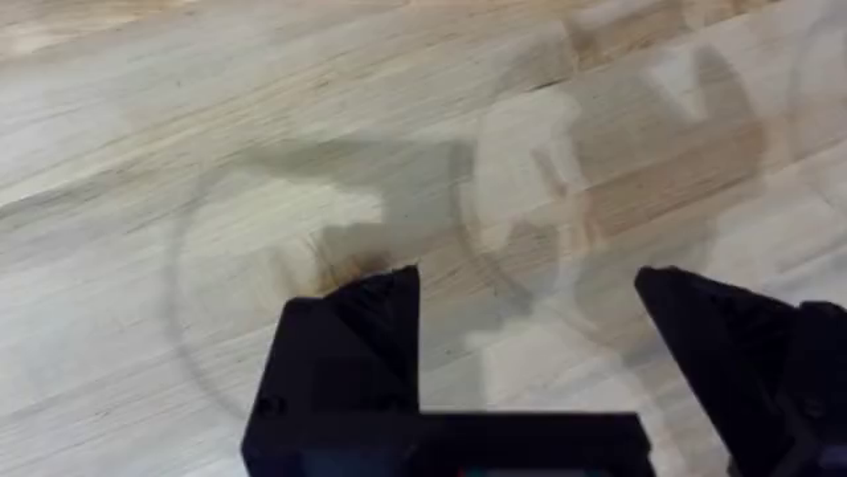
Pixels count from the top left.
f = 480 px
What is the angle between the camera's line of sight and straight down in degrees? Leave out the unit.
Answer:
9
